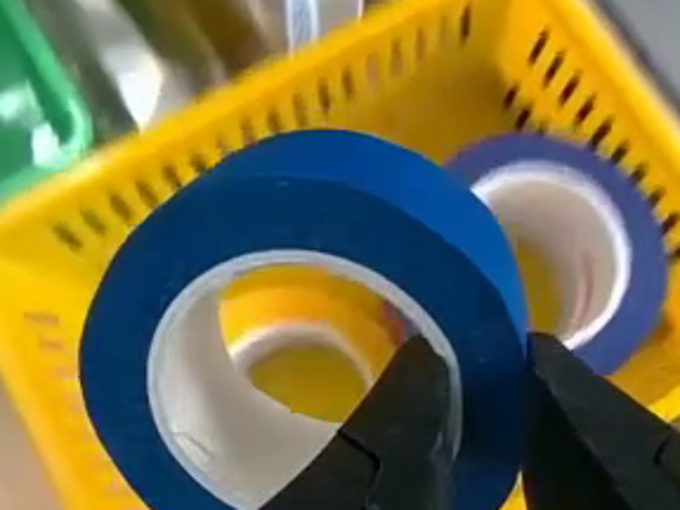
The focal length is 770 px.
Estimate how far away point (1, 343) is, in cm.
15.6
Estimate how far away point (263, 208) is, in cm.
9.0
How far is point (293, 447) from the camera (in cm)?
12.1
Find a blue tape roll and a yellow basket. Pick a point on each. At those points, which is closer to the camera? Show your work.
Blue tape roll: at (558, 194), depth ~ 17.2 cm
Yellow basket: at (485, 57), depth ~ 21.2 cm
Depths: 17.2 < 21.2
Closer to the camera: blue tape roll
